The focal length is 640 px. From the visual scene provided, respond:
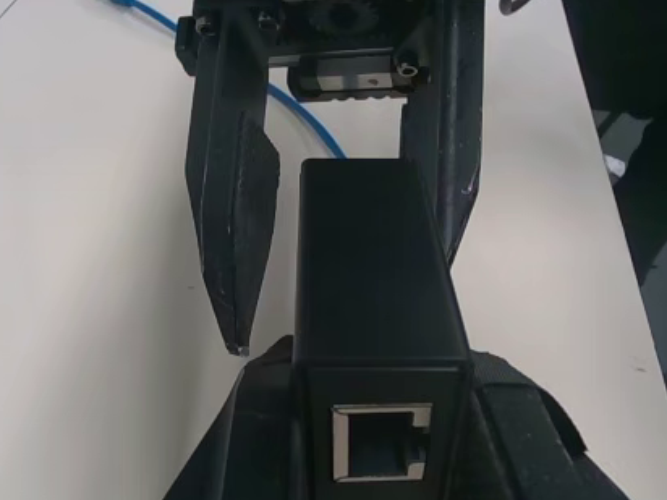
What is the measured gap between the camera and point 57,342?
229 mm

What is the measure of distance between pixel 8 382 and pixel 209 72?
5.69 inches

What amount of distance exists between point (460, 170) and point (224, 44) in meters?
0.057

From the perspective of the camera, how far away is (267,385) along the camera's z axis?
75 mm

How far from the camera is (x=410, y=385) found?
7.1 cm

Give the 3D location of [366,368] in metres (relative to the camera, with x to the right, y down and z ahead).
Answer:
(0.004, 0.013, 0.070)

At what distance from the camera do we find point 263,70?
15.2 centimetres

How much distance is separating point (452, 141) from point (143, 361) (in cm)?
14.9

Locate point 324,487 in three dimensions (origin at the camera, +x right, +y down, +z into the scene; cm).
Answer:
(-0.1, 3.0, 7.8)

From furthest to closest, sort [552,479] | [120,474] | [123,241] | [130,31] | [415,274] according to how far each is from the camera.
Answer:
[130,31] → [123,241] → [120,474] → [415,274] → [552,479]

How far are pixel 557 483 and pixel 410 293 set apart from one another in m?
0.029

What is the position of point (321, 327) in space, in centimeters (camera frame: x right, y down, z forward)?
(-0.1, 0.9, 7.6)

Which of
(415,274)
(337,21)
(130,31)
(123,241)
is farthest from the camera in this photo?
(130,31)

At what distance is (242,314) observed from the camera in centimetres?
12.8

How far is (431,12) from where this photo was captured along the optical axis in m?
0.142

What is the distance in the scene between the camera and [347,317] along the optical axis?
0.077 meters

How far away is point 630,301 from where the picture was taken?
0.895ft

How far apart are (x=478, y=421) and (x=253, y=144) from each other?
0.082 m

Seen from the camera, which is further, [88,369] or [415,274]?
[88,369]

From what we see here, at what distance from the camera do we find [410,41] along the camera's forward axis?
0.152m

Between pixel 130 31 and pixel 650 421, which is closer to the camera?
pixel 650 421

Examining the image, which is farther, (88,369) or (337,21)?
(88,369)

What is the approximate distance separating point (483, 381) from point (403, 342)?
0.012 meters
